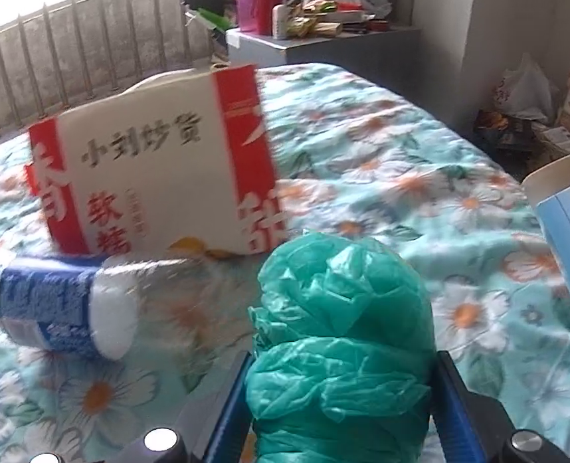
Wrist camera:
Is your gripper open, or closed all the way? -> It is open, with its two fingers apart on either side of the green plastic bundle.
How far away from the viewer does the crumpled green plastic bag located at 337,389 sit? (in cm) -> 8.4 cm
How far back from the lens is the cluttered cabinet located at 324,40? (in cm) -> 108.1 cm
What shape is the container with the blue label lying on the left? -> It is cylindrical.
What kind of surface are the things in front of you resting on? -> They are on a light blue-green fabric with a floral print.
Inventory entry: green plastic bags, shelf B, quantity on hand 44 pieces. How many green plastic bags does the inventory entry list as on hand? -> The entry lists 44 pieces on hand.
The cluttered cabinet located at 324,40 from the plastic bottle located at 52,306, distance? (in cm) -> 108.4 cm
